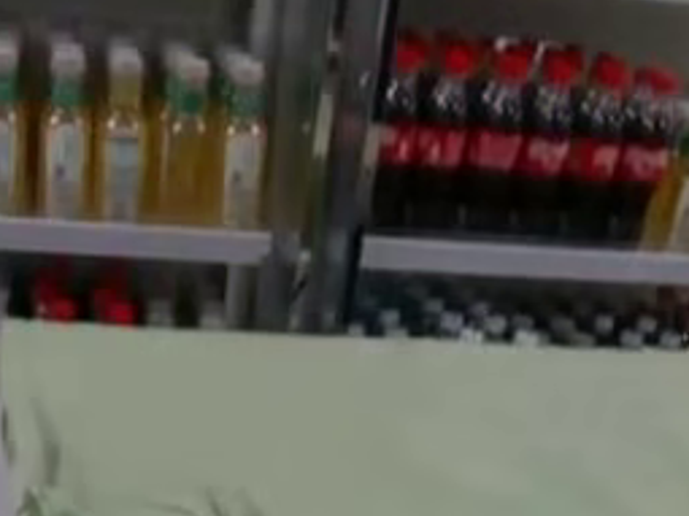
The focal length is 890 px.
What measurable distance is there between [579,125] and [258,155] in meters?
0.424

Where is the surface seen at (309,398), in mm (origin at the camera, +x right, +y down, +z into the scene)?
(-21, 78, 498)

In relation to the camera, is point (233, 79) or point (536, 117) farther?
point (536, 117)

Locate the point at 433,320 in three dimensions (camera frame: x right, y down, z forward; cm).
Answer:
(12.2, 9.2, 132.5)

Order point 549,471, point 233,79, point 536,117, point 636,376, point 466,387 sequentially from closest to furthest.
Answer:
point 549,471
point 466,387
point 636,376
point 233,79
point 536,117

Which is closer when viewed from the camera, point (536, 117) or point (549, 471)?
point (549, 471)

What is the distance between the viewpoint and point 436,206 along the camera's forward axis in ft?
3.955

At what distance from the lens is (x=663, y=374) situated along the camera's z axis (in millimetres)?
636

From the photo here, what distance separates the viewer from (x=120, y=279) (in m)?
1.228

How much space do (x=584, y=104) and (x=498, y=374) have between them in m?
0.727

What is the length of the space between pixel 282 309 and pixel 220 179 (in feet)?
0.582

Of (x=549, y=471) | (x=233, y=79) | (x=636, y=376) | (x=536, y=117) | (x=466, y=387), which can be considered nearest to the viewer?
(x=549, y=471)

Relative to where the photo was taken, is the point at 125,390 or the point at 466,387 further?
the point at 466,387

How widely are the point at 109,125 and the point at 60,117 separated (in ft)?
0.188

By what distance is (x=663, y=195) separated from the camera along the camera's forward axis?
1313mm

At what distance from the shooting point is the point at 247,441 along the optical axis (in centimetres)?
43.2

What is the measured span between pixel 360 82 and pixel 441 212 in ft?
0.920

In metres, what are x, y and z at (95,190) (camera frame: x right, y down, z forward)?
(-0.302, -0.082, 1.059)

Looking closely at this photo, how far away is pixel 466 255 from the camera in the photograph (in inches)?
47.05

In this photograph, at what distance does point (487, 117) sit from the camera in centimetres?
119.3

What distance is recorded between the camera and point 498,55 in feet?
3.986

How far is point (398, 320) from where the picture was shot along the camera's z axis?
1345 mm

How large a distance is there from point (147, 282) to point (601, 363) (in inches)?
31.97
